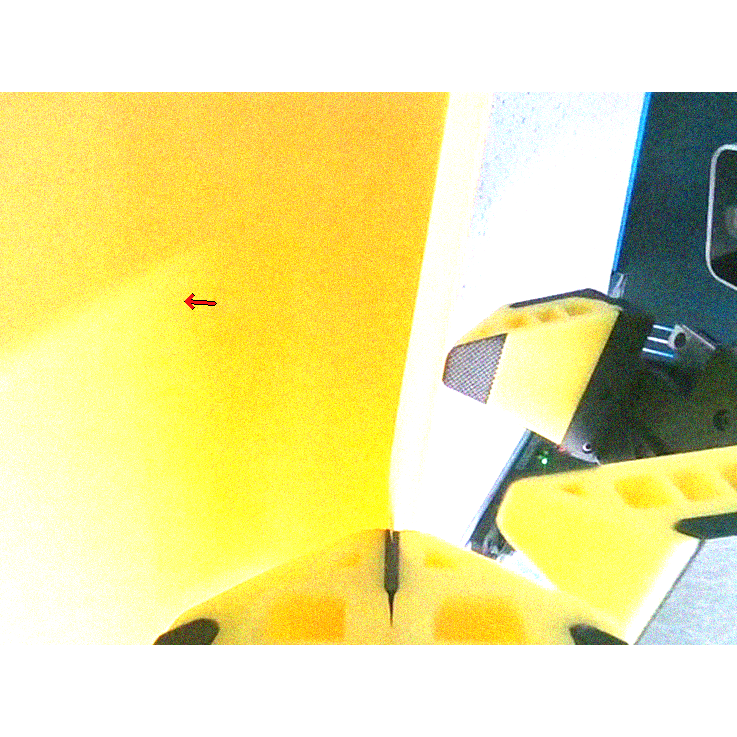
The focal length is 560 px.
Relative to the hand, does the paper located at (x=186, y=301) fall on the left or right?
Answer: Left
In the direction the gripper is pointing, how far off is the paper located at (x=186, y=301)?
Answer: 1.9 inches
